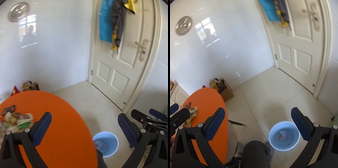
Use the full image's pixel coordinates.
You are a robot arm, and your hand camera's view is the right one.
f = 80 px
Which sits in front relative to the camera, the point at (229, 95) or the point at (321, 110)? point at (321, 110)
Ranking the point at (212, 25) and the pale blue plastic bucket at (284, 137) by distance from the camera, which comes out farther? point at (212, 25)
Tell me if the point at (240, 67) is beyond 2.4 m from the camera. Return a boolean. false
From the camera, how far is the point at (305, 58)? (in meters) 0.707
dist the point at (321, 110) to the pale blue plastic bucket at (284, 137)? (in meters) 0.578
